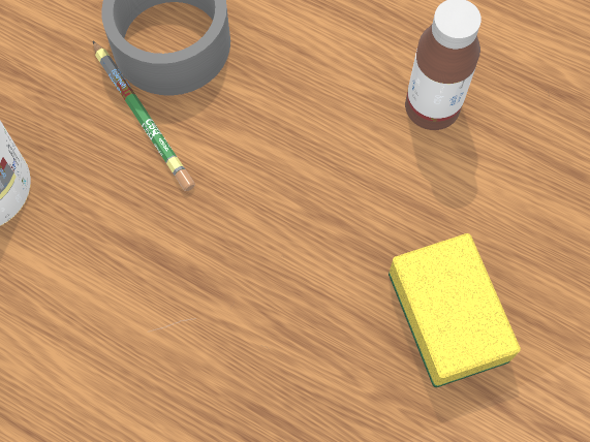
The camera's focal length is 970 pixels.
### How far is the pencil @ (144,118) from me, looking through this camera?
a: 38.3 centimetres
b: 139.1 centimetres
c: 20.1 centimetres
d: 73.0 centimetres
d: 73.0 centimetres

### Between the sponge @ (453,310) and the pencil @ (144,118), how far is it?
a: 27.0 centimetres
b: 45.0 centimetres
a: 27.0 centimetres

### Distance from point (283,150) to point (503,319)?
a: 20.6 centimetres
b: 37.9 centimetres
a: 20.6 centimetres

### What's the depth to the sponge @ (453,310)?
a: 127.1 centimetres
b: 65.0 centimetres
b: 65.0 centimetres

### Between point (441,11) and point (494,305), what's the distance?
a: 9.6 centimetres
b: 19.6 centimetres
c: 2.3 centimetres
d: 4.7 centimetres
b: 19.6 centimetres

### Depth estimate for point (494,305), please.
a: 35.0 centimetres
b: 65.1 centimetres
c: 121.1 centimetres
b: 65.1 centimetres

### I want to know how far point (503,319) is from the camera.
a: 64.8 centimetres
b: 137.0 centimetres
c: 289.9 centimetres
a: 64.8 centimetres

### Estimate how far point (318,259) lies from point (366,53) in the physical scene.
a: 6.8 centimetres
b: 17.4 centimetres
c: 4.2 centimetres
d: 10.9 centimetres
b: 17.4 centimetres

